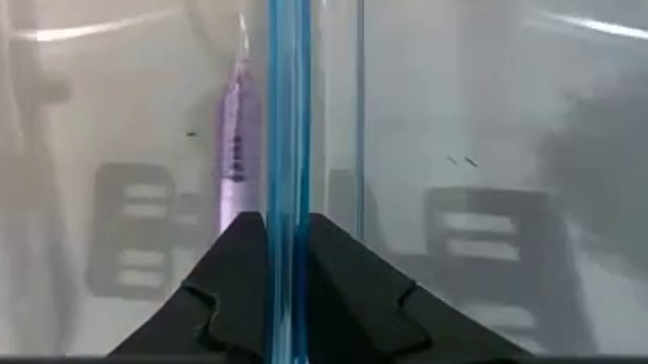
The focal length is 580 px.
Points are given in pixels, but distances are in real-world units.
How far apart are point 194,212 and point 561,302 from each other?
9.7 cm

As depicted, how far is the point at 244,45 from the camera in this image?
0.165 m

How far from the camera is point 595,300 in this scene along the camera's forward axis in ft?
0.462

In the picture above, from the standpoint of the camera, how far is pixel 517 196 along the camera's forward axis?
0.145 meters

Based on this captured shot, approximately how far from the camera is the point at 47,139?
0.186 metres

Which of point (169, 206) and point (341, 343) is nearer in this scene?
point (341, 343)

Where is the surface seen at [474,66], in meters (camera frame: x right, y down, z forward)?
(0.036, -0.029, 0.148)

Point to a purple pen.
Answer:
[237, 142]

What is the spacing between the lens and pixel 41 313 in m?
0.186

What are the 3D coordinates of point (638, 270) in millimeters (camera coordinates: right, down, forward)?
(67, 19, 138)

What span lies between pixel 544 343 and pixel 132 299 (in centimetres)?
11.4

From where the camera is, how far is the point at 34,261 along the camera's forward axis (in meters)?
0.186

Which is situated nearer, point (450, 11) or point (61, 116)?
point (450, 11)

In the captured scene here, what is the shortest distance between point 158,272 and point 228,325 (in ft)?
0.386

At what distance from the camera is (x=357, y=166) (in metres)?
0.156

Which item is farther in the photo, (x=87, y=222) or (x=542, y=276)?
(x=87, y=222)

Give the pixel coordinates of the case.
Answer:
[283,134]

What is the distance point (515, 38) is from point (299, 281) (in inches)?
3.31

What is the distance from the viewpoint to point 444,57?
0.492 feet
